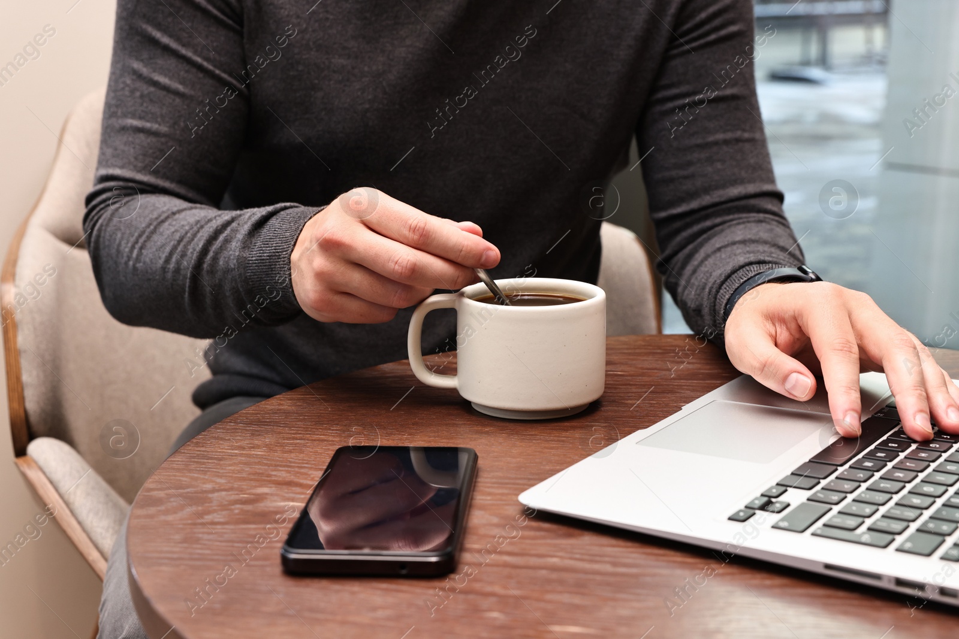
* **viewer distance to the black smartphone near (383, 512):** 57.7 cm.
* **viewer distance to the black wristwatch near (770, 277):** 80.2 cm.
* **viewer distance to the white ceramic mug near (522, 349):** 68.5 cm.
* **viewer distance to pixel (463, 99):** 96.2 cm.
